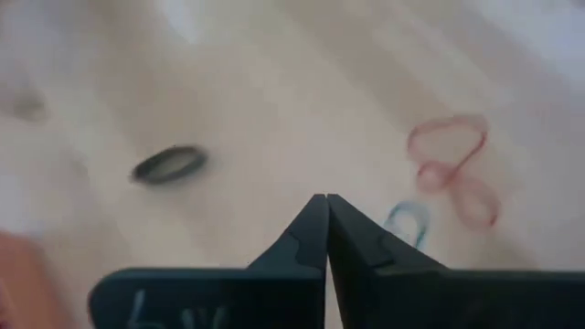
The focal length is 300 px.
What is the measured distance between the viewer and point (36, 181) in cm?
25.9

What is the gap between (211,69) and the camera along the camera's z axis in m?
0.281

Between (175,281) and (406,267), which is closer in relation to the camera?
(175,281)

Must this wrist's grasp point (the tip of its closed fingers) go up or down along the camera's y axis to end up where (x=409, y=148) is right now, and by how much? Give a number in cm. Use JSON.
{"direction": "up", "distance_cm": 3.1}

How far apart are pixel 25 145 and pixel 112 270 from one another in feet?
0.490

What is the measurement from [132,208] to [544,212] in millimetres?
324

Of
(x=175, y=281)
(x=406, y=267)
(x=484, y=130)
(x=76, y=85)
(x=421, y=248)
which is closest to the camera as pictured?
(x=175, y=281)

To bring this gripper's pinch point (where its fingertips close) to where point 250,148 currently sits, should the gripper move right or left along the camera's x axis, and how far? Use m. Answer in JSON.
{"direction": "left", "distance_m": 0.045}

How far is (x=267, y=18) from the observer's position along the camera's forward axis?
0.294 m

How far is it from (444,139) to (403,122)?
0.116 ft

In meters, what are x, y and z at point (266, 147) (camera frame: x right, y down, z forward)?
(-0.021, -0.013, 0.253)

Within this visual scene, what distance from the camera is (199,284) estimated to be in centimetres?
3.4

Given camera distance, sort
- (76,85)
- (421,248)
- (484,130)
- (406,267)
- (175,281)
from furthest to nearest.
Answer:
(76,85), (484,130), (421,248), (406,267), (175,281)

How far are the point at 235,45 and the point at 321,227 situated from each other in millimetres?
252

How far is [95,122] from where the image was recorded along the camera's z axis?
0.894ft

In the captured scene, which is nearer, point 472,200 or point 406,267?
point 406,267

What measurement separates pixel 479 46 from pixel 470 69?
0.091 ft

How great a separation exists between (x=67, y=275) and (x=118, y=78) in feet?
0.590

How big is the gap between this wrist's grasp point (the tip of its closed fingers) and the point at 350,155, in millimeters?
144

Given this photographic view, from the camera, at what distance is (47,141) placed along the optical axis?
270 millimetres

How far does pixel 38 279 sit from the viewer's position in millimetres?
218

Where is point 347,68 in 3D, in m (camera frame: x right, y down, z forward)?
(0.052, -0.086, 0.271)

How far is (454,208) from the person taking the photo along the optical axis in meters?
0.227

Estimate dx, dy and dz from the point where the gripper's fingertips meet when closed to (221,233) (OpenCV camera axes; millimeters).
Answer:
(-65, 37, 125)

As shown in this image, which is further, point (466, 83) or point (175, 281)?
point (466, 83)

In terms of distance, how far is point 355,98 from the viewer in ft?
0.858

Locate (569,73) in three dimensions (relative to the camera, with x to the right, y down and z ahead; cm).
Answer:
(24.1, -7.7, 25.4)
